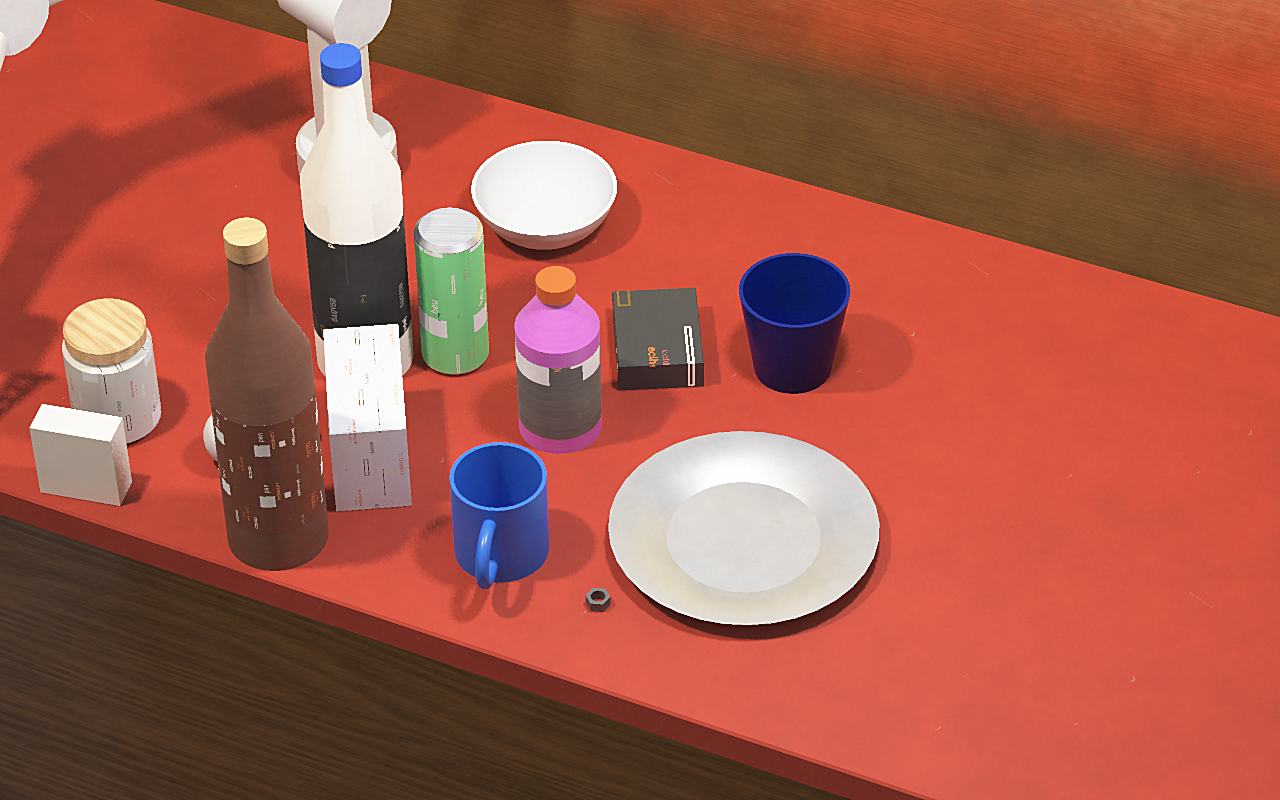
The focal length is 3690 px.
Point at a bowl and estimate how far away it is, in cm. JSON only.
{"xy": [544, 193], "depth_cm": 304.0}
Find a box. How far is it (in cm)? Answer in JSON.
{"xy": [367, 417], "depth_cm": 273.9}
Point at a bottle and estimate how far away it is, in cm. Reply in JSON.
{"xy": [264, 415], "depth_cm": 262.9}
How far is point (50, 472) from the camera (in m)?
2.78
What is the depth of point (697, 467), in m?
2.80
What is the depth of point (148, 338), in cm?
280.4
